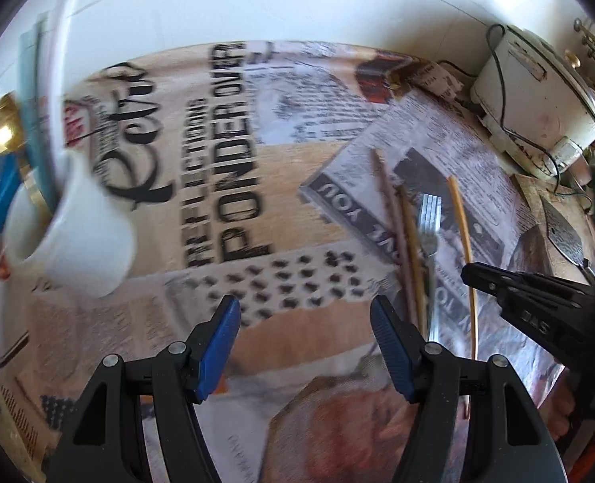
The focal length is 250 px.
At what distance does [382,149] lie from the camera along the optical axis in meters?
0.243

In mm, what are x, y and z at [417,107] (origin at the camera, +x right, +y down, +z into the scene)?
(177, -200, 293)

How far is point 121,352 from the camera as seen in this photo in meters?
0.143

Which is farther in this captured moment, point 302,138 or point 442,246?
point 302,138

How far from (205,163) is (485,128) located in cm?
45.2

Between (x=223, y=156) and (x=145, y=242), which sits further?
(x=223, y=156)

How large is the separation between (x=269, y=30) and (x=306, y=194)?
241 mm

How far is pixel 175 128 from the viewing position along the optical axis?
22.6 cm

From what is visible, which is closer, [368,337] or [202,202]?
[368,337]

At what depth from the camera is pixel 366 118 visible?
10.36 inches

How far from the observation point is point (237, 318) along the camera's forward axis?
0.115m

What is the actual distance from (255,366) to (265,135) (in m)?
0.210

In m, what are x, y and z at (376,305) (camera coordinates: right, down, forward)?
(0.037, 0.030, 0.108)

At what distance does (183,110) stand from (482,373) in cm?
33.7

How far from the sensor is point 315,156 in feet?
0.751

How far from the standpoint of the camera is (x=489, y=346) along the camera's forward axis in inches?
6.89

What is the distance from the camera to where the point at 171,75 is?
238mm

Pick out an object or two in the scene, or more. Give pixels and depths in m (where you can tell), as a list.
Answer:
- newspaper-print cloth [234,148]: 0.223 m
- silver fork [429,228]: 0.212 m
- white ribbed cup [81,236]
